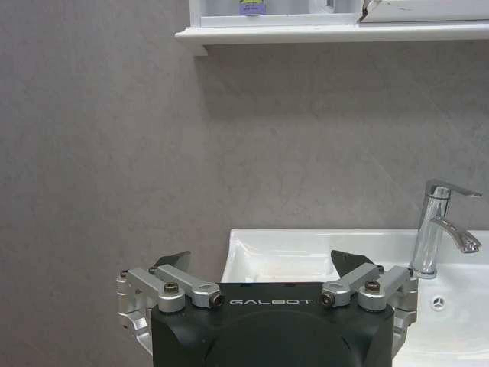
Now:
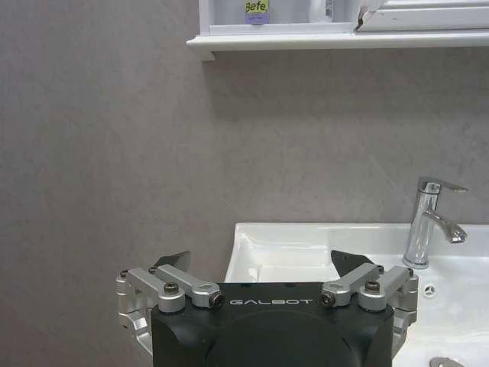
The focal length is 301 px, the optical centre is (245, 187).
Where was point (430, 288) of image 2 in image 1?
[439, 300]
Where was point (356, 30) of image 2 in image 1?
[360, 22]
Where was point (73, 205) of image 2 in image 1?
[59, 209]
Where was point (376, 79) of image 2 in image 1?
[380, 75]
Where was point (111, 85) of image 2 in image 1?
[98, 82]
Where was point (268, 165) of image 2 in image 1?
[265, 167]
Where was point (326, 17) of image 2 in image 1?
[327, 8]
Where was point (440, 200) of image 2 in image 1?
[450, 206]
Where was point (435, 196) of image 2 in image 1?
[444, 202]
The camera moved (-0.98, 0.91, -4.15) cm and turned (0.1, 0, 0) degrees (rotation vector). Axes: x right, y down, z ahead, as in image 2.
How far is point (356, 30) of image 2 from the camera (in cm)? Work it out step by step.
Match in image 1: (360, 22)
Lens distortion: small
Without the rotation = (360, 22) rotated by (-0.1, 0, 0) degrees = (360, 23)
Disparity in y = 23 - 30 = -7 px, too small to triangulate
Depth ≈ 51.2 cm
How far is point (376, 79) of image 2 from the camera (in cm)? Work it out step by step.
Match in image 1: (380, 75)
Lens distortion: small
Without the rotation = (380, 75) rotated by (-0.1, 0, 0) degrees = (380, 76)
Disparity in x = 380 - 376 = 4 px, too small to triangulate
Depth ≈ 62.8 cm
